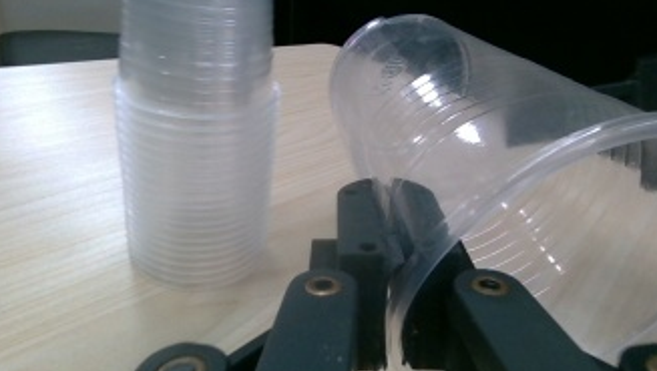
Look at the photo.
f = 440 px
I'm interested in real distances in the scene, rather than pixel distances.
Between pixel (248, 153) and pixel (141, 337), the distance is 9 centimetres.
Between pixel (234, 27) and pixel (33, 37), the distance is 137 centimetres.
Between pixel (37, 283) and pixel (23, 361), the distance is 4 centimetres.
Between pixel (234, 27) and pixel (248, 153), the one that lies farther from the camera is pixel (248, 153).
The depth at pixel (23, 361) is 17 centimetres.
